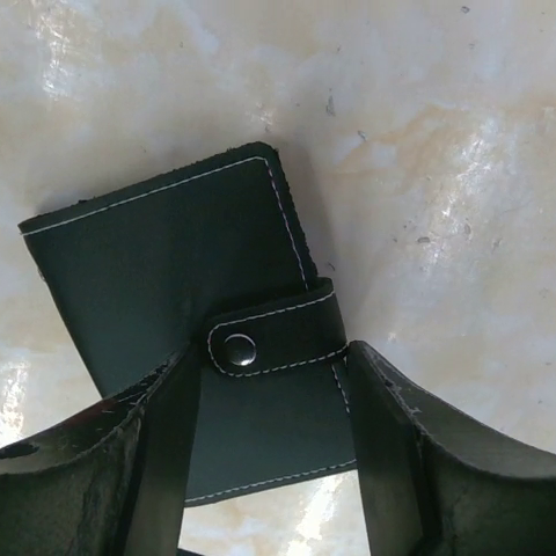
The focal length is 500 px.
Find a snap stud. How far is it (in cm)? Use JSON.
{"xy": [239, 345], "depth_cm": 13.9}
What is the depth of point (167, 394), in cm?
10.2
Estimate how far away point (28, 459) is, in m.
0.065
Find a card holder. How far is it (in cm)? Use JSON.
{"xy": [167, 266], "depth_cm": 13.7}
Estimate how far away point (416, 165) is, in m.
0.139
